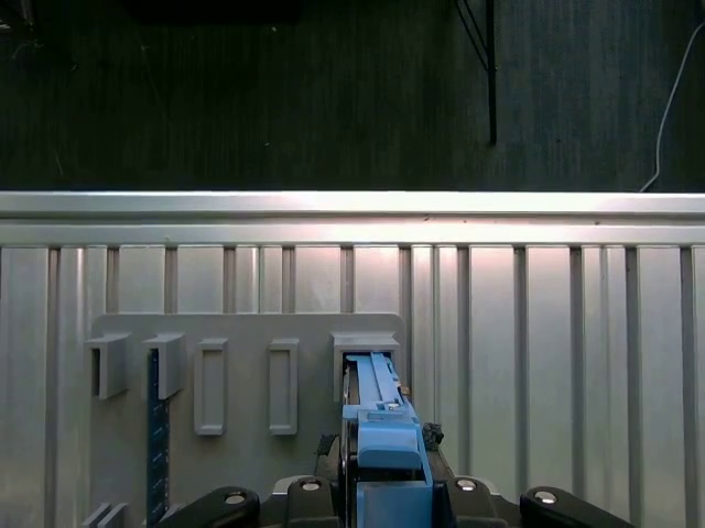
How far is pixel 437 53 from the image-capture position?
1148 millimetres

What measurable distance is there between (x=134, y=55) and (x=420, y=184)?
2.653 feet

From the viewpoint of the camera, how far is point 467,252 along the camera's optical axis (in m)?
0.303

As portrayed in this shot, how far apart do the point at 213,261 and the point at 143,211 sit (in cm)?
5.8

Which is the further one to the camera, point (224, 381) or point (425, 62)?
point (425, 62)

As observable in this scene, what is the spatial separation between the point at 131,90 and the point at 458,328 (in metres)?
1.149

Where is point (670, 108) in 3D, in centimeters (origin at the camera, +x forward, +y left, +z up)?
(117.4, -86.6, 43.9)

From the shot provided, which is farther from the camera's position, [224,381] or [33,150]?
[33,150]

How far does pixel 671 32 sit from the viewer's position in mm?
1183

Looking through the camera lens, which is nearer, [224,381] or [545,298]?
[224,381]

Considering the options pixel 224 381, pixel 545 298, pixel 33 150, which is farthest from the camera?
pixel 33 150

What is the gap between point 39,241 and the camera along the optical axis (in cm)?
29.1

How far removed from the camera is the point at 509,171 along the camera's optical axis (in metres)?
1.144

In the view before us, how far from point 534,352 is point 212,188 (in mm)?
977

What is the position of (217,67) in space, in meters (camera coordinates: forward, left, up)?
(1.120, 0.350, 0.522)

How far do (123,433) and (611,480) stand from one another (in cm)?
33.2

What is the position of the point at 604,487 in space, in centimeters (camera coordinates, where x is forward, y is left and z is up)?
(29.7, -17.4, -15.1)

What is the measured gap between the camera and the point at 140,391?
284mm

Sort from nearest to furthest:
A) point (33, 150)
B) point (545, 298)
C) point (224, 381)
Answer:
point (224, 381)
point (545, 298)
point (33, 150)

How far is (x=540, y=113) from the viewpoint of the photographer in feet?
3.797

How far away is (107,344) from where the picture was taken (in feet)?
0.865

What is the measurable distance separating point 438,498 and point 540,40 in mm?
1347

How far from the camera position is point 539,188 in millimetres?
1147
